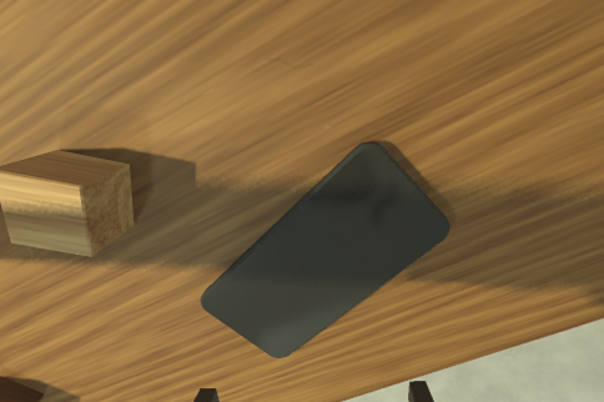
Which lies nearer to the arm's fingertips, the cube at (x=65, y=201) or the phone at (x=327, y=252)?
the phone
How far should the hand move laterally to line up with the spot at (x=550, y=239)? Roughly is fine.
0.14 m right
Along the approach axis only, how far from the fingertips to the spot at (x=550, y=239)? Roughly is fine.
0.08 m
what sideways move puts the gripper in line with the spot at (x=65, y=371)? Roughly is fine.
0.20 m left
